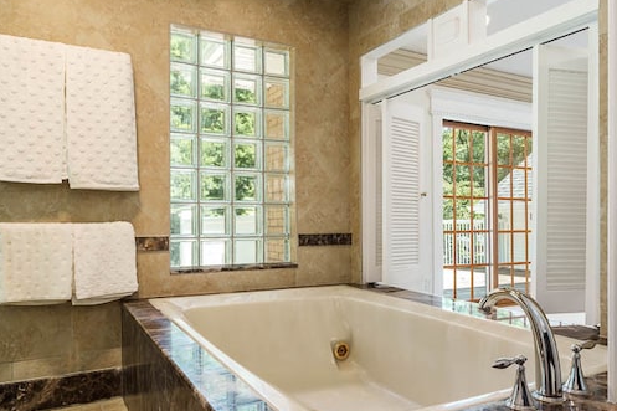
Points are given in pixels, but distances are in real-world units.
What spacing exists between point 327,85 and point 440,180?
58.5 inches

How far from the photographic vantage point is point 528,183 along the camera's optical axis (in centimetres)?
531

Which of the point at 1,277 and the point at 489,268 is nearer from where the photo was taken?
the point at 1,277

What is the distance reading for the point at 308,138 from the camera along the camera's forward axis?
311 centimetres

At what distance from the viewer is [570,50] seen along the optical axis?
219 centimetres

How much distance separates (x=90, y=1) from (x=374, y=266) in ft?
7.28

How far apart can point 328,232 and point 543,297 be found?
140cm

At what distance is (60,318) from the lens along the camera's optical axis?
7.88 ft

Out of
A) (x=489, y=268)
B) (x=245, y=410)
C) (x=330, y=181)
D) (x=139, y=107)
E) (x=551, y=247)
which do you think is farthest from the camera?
(x=489, y=268)

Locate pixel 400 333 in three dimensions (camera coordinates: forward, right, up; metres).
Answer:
(2.28, 0.44, -0.62)

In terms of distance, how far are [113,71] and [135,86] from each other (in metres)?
0.16

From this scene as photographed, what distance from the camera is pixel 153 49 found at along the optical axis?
266 cm

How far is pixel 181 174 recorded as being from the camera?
2.78m

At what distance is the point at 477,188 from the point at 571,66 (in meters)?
2.88

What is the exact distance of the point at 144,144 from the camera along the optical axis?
2606mm

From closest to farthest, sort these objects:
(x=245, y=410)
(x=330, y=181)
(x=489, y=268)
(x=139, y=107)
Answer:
(x=245, y=410), (x=139, y=107), (x=330, y=181), (x=489, y=268)

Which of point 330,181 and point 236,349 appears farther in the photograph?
point 330,181

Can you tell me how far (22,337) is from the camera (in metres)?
2.32

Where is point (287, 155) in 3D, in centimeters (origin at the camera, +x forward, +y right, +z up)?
(312, -14, 32)

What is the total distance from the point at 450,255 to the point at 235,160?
2647 mm

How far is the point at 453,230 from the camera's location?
15.5ft

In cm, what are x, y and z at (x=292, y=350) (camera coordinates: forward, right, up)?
(249, -8, -77)

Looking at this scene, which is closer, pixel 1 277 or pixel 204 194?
pixel 1 277
